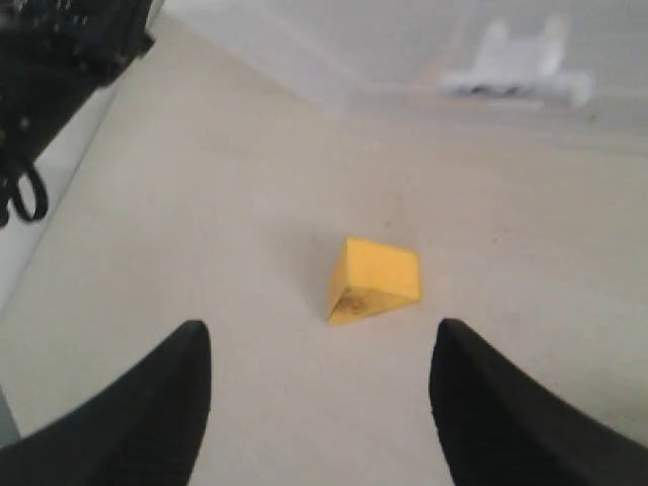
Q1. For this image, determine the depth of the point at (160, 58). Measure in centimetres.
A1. 80.6 cm

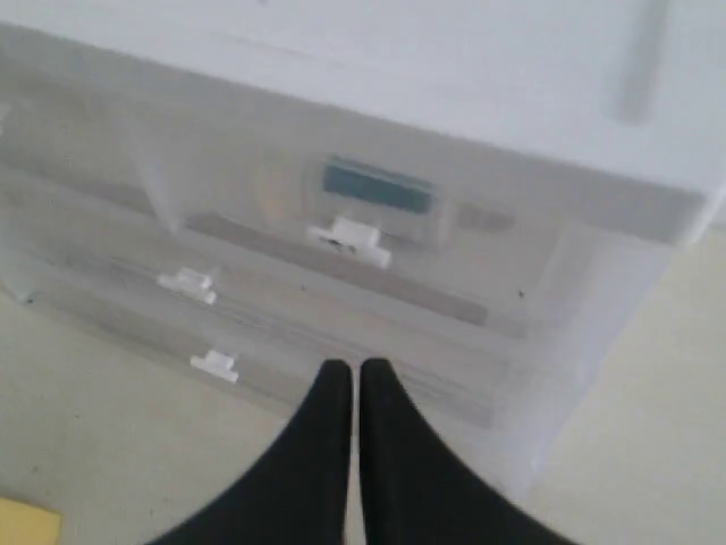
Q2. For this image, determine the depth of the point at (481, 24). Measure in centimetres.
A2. 17.5 cm

